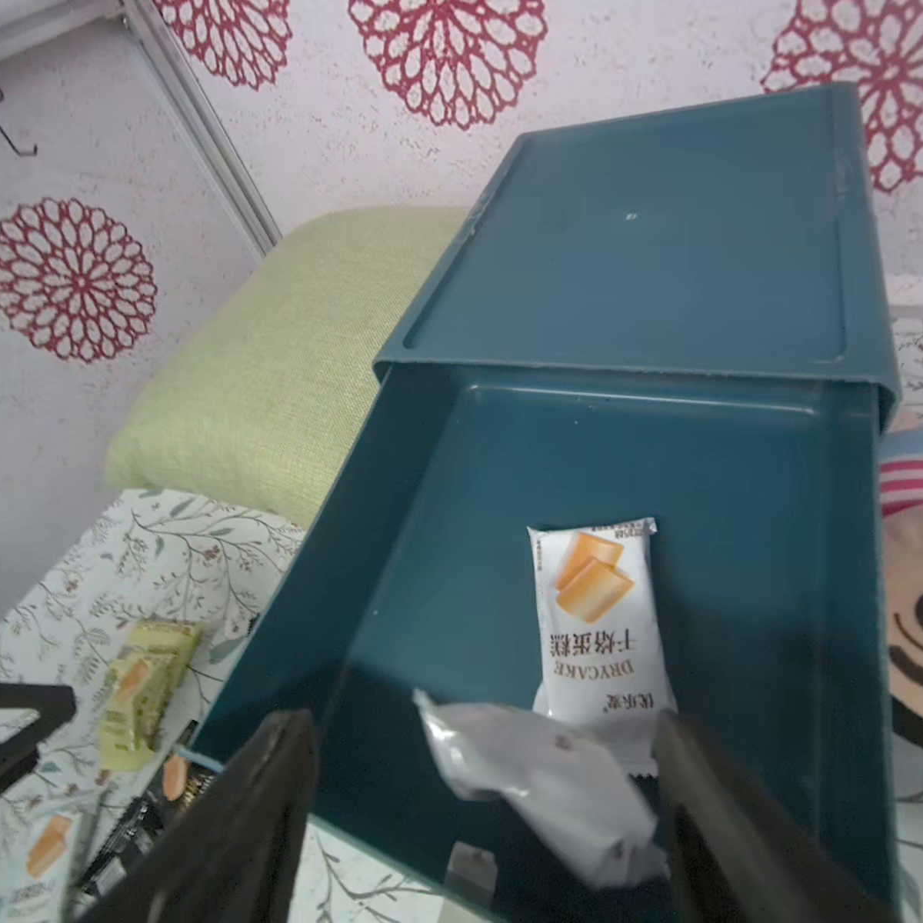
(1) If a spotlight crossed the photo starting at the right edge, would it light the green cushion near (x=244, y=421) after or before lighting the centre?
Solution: After
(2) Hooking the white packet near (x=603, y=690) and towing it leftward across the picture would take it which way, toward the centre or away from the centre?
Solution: Toward the centre
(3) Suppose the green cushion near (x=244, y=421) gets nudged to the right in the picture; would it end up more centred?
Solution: Yes
